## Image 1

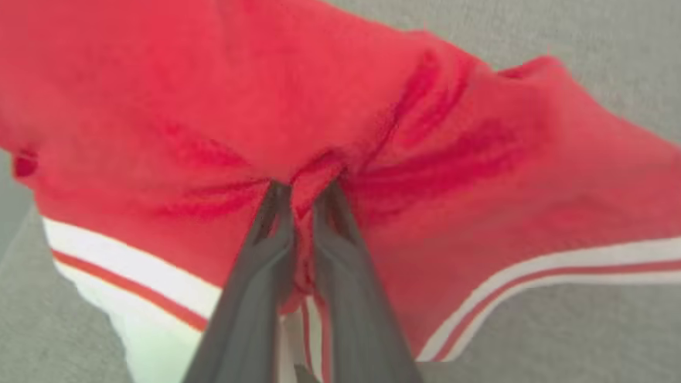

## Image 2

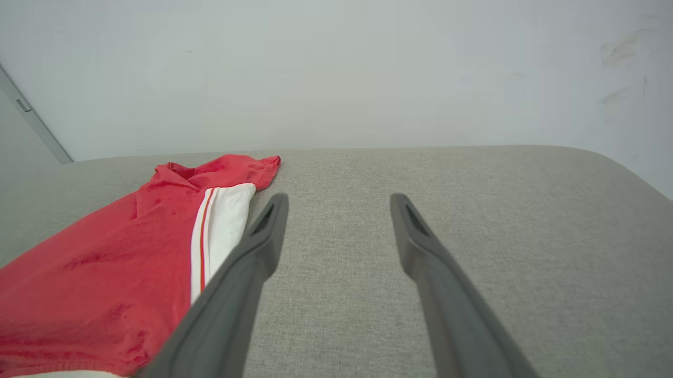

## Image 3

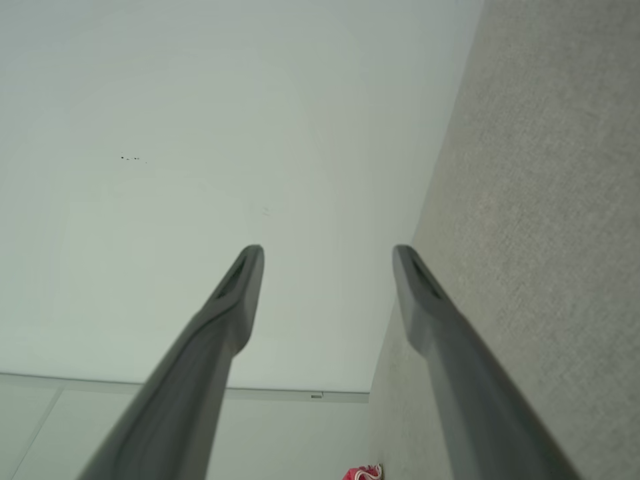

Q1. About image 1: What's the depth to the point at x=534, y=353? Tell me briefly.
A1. Roughly 15.6 centimeters from the viewpoint.

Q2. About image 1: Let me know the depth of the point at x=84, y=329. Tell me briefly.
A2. The depth is 17.0 centimeters.

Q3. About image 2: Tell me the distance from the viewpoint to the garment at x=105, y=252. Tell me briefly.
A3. Somewhere near 22.5 centimeters.

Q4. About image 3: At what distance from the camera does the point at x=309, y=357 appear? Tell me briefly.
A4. The point at x=309, y=357 sits about 93.9 centimeters away.

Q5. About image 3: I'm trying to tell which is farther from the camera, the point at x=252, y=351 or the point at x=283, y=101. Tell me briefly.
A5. That's the point at x=252, y=351.

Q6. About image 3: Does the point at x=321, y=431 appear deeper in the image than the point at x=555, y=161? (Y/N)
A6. Y

